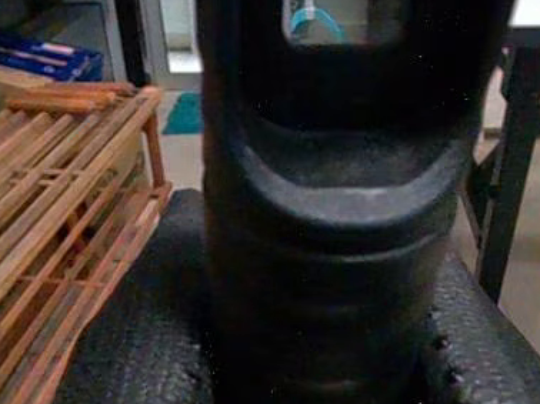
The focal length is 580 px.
**Is the spot at pixel [499, 147] farther from the camera than the spot at pixel [75, 164], or is it the other way around?**
spot at pixel [75, 164]

**Please tell me the depth of the spot at pixel [77, 266] as seen from the camera. I need it in cm.**
95.5

**Let me know the depth of the spot at pixel [60, 117]. I need it in cm.**
96.2

